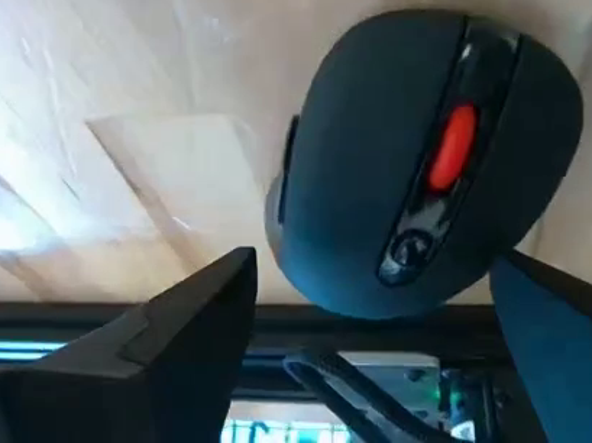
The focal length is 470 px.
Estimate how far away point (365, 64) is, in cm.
8.6
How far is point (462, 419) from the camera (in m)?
0.18
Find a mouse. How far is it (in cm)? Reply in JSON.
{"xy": [429, 159], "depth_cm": 8.8}
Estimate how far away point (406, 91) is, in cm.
8.5
